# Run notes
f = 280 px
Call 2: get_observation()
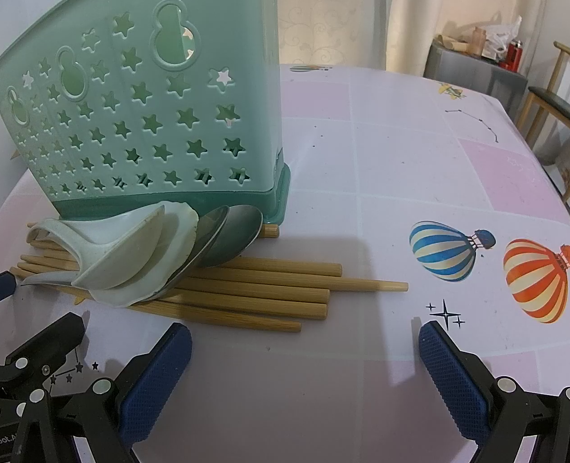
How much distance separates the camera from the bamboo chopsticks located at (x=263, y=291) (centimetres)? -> Approx. 12.9 cm
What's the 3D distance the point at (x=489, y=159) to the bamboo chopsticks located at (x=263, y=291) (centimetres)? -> Approx. 24.5 cm
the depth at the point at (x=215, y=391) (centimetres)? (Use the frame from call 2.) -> Approx. 9.0 cm
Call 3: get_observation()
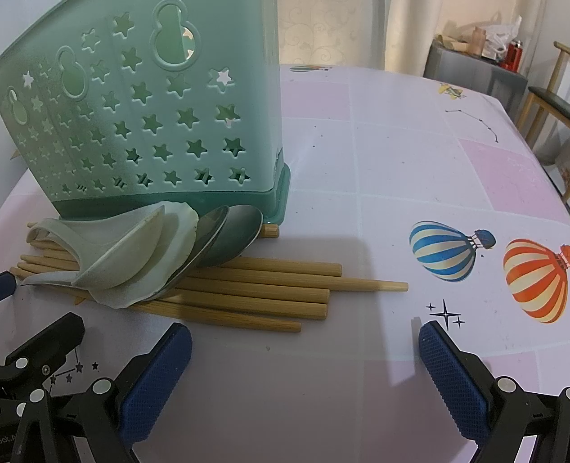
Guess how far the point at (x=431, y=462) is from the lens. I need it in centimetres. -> Approx. 7.6 cm
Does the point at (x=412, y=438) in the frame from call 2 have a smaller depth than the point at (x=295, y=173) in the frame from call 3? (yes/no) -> Yes
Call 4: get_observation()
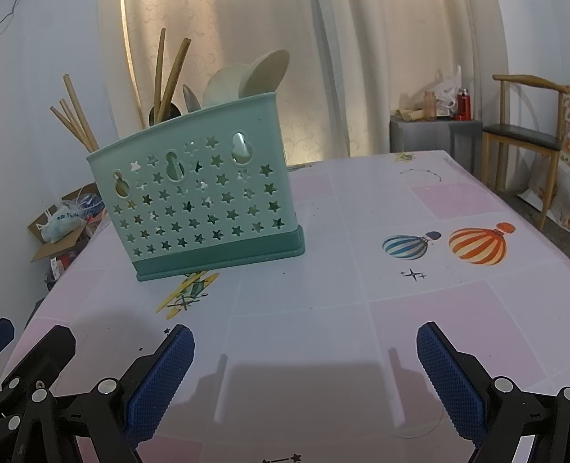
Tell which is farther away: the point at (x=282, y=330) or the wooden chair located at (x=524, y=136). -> The wooden chair located at (x=524, y=136)
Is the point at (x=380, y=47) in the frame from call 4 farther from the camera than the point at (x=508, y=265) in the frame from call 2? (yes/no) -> Yes
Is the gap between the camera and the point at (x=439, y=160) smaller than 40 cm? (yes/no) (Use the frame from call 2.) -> Yes
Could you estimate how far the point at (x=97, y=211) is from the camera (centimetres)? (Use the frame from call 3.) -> Approx. 16.8 cm
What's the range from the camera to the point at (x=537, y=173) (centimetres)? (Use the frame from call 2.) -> Approx. 20.1 cm
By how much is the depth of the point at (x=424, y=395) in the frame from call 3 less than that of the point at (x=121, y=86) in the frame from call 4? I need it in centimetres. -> 101.8 cm
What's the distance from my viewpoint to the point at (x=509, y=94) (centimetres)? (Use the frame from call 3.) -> Approx. 93.6 cm
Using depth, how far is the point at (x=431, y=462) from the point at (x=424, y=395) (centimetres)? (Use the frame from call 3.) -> Approx. 3.4 cm
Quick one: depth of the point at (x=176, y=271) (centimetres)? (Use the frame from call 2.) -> Approx. 9.1 cm
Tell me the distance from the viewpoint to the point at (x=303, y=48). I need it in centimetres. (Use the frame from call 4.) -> Approx. 127.0 cm
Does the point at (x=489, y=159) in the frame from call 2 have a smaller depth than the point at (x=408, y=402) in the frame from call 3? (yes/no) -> No
